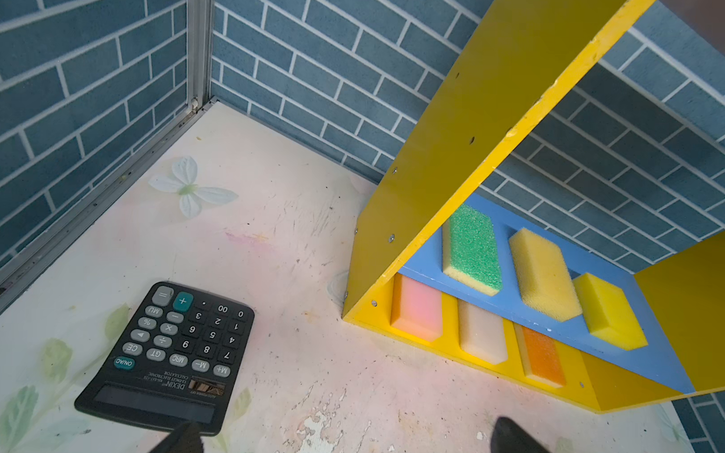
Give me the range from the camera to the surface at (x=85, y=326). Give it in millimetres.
Roughly 285 mm.

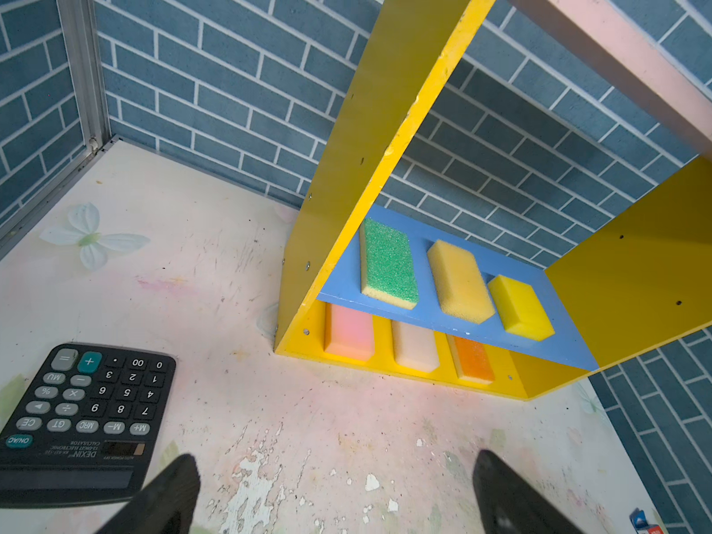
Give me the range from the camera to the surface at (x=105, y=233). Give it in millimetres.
Roughly 400 mm.

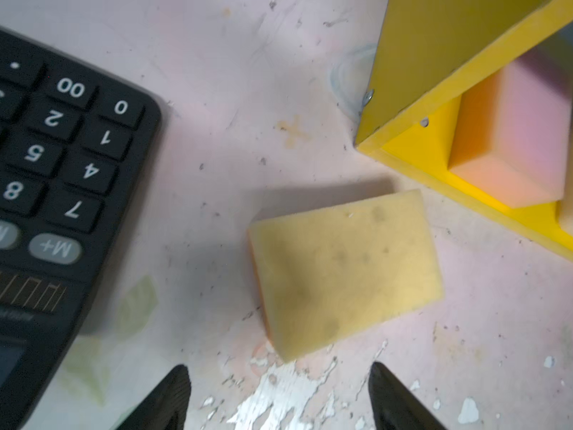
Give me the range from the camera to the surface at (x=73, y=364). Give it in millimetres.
Roughly 106 mm.

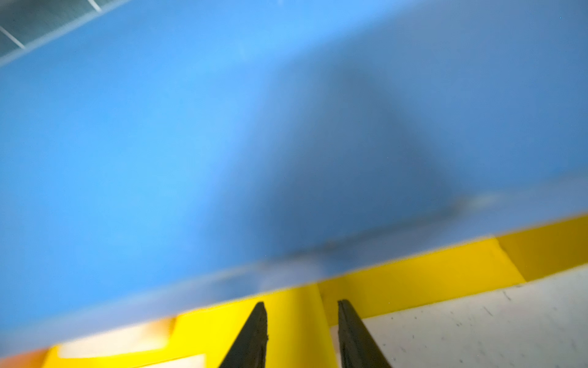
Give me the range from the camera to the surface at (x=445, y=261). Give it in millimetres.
Roughly 131 mm.

